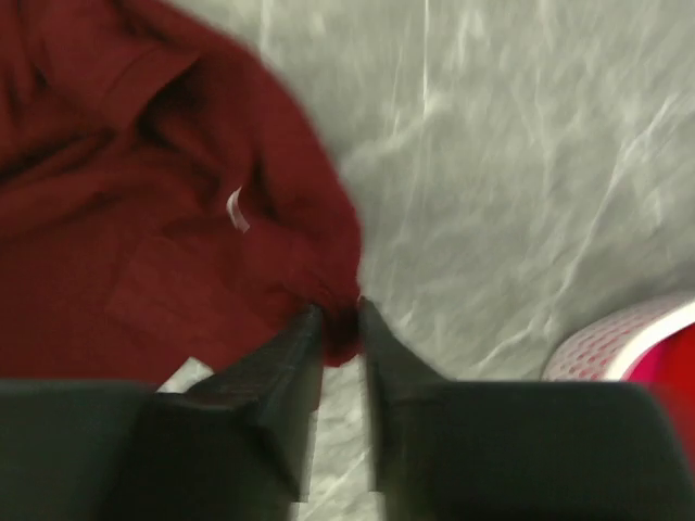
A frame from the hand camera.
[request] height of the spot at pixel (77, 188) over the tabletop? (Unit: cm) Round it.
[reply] Roughly 3 centimetres
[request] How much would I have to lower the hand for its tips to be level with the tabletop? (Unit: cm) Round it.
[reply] Roughly 15 centimetres
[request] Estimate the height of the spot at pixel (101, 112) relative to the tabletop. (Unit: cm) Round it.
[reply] Roughly 4 centimetres
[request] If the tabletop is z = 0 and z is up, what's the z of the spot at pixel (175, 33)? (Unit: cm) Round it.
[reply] Roughly 5 centimetres
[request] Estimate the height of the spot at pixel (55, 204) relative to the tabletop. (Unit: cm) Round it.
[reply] Roughly 3 centimetres
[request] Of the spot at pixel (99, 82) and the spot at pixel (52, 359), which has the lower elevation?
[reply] The spot at pixel (52, 359)
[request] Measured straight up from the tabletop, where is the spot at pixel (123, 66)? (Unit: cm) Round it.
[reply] Roughly 5 centimetres
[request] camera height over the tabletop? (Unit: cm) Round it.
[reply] Roughly 30 centimetres
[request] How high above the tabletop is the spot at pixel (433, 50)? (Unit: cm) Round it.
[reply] Roughly 0 centimetres
